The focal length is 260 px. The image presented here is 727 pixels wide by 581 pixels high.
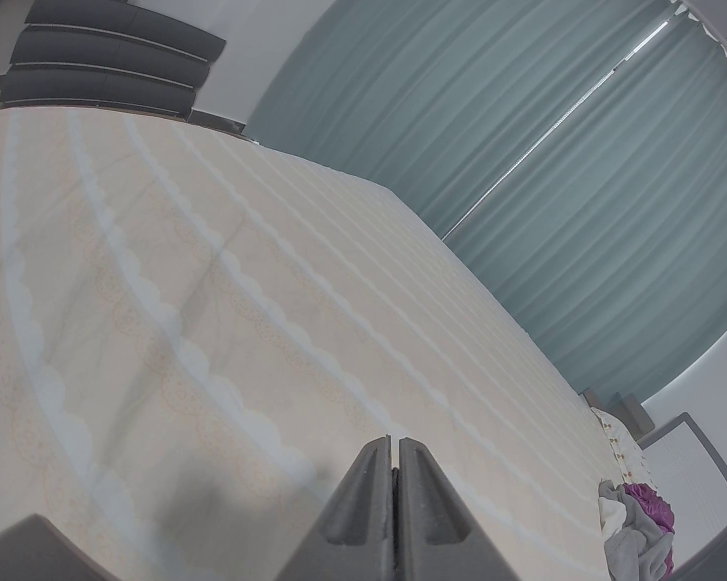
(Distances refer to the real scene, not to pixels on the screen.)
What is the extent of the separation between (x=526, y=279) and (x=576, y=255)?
304mm

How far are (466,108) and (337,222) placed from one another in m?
1.262

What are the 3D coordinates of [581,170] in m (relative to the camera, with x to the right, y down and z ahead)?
(1.069, -0.638, 0.973)

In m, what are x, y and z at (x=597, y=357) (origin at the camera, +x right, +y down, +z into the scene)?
(1.365, 0.372, 1.118)

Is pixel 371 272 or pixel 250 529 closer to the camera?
pixel 250 529

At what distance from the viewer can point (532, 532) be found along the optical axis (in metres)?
0.168

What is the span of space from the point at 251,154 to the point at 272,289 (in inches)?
13.07

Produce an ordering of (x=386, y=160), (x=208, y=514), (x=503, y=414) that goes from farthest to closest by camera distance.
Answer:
(x=386, y=160), (x=503, y=414), (x=208, y=514)

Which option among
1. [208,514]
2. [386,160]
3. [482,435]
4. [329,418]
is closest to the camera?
[208,514]

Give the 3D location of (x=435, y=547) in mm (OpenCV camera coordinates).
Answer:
(14, 56, 39)

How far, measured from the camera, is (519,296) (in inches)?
49.31

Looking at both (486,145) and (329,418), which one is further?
(486,145)

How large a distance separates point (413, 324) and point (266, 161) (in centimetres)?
38.7

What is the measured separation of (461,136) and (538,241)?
69.2 centimetres

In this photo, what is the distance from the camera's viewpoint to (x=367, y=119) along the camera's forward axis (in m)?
1.409

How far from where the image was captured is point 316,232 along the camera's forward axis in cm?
35.9

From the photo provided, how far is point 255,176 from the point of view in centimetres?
36.5

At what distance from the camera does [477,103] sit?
112.6 cm

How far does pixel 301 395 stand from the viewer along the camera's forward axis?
6.46 inches

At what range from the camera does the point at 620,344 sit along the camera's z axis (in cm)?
104.4

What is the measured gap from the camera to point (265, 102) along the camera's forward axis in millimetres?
1698

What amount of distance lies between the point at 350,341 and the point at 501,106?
149.7 centimetres

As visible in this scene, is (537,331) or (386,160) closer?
(537,331)
